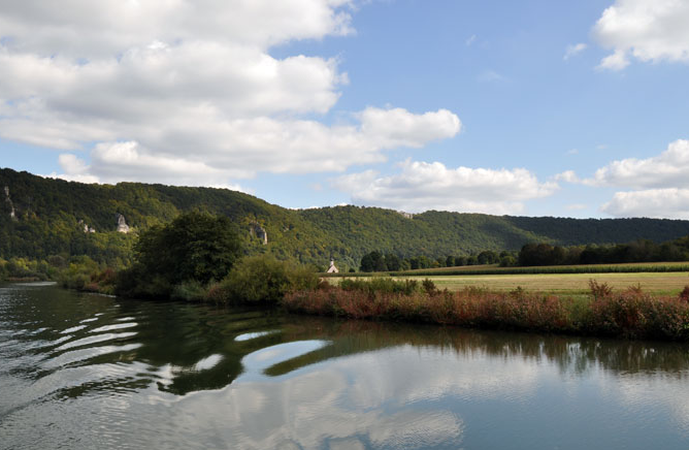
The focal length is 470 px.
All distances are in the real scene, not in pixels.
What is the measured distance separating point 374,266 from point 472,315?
60314 mm

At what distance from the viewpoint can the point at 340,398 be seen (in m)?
9.23

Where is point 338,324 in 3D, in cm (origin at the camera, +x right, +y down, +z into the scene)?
(-27, 469, 2183)

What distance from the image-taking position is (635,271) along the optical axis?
44.0 meters

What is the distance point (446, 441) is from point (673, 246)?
57.4 meters

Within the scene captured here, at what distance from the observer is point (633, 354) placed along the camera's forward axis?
43.4 ft

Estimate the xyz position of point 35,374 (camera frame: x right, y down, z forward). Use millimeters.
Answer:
(-7507, 3636, 11335)

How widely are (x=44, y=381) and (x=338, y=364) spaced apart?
22.9 feet

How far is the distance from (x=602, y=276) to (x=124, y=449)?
43780 mm

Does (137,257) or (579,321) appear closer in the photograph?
(579,321)

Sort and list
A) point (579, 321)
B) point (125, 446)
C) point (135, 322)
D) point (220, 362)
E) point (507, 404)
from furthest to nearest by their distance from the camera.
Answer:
1. point (135, 322)
2. point (579, 321)
3. point (220, 362)
4. point (507, 404)
5. point (125, 446)

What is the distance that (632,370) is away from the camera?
11251 mm

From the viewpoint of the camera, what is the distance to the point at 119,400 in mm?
9069

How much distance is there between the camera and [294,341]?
1682 centimetres

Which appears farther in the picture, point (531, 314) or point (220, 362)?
point (531, 314)

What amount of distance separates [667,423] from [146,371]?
11.0 m

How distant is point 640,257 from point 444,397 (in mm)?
54977

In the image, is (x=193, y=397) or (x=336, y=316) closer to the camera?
(x=193, y=397)

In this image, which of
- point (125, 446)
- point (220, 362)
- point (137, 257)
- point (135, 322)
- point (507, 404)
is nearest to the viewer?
point (125, 446)

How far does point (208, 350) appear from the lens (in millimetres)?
14791

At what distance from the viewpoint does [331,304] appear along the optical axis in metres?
25.1

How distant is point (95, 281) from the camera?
55.1m

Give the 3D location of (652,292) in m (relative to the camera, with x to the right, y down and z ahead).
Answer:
(14.72, 3.26, 22.22)
